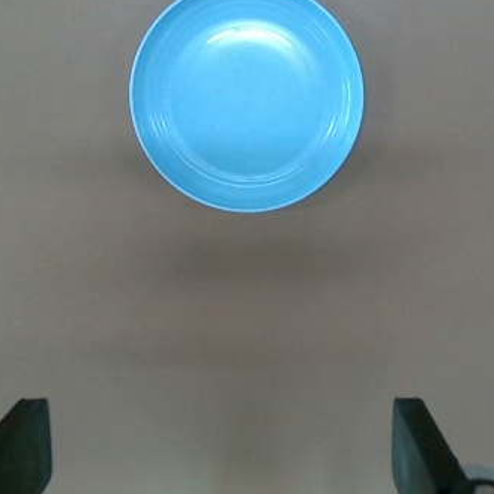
For the gripper to line up with the blue plate at pixel x=247, y=86, what vertical move in the gripper's frame is needed? Round it.

up by 12 cm

Depth to the blue plate at pixel x=247, y=86, please. Round it.

roughly 51 cm

